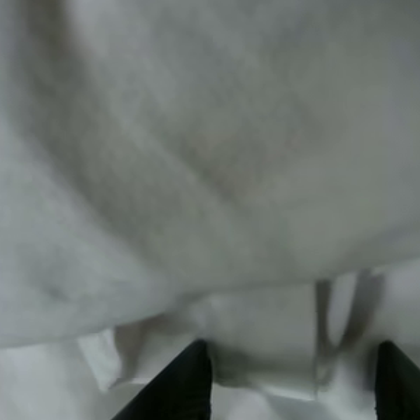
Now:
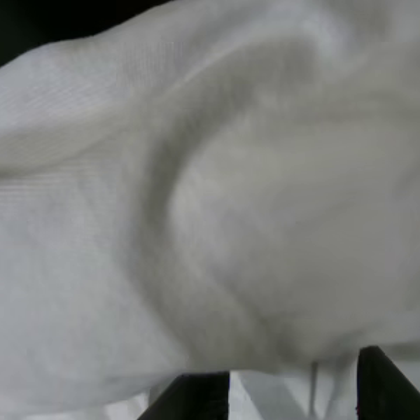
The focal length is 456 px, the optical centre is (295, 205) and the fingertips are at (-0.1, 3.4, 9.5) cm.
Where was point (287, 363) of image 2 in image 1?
[285, 279]
